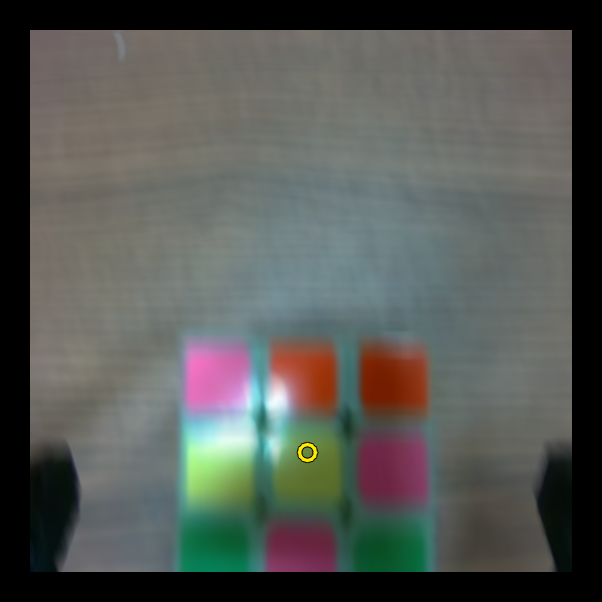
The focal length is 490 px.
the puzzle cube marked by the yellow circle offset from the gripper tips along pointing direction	0.01 meters
